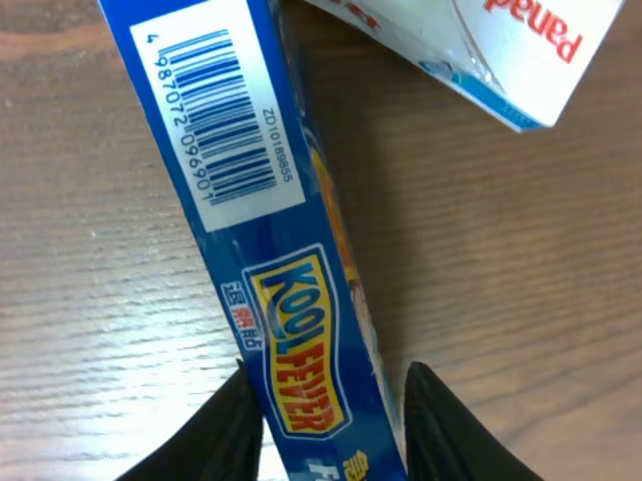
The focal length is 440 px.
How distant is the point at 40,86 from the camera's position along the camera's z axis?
6.36 inches

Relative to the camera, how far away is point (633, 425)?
0.203m

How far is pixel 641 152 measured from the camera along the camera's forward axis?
7.06 inches

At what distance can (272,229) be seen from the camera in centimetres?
7.7

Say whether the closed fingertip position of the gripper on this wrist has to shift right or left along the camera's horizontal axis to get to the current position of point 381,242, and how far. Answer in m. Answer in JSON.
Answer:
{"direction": "right", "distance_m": 0.023}

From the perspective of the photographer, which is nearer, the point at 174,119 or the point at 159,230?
the point at 174,119

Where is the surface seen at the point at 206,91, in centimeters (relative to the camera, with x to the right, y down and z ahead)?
(-1.9, -2.6, 7.5)

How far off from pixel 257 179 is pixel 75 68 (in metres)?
0.127

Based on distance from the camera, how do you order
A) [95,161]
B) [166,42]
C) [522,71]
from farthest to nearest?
1. [95,161]
2. [522,71]
3. [166,42]

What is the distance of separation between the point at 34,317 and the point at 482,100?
0.640ft

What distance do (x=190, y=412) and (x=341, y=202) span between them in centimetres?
11.2

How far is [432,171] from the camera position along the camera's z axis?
0.576 ft

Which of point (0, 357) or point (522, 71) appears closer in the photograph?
point (522, 71)

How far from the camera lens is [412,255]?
0.596ft

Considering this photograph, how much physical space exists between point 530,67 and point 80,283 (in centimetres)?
18.5

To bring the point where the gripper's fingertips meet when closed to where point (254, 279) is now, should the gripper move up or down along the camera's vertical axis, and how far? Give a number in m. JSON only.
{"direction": "up", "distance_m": 0.027}

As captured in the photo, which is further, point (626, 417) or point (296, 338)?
point (626, 417)

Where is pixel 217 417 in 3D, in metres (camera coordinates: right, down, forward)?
(-0.016, 0.028, 0.069)

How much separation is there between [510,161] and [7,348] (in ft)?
0.722

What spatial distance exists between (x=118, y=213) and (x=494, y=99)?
147 millimetres

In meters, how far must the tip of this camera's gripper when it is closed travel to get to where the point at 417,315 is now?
0.100

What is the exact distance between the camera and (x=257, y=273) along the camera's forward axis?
0.078 m

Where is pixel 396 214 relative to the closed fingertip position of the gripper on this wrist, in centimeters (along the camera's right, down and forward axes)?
(2.9, -4.5, 8.3)

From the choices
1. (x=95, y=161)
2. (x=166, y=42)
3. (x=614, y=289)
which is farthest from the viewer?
(x=614, y=289)

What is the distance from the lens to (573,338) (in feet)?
0.633

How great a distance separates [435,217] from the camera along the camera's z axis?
0.588ft

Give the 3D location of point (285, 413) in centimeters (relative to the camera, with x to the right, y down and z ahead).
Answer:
(-0.7, 3.2, 8.1)
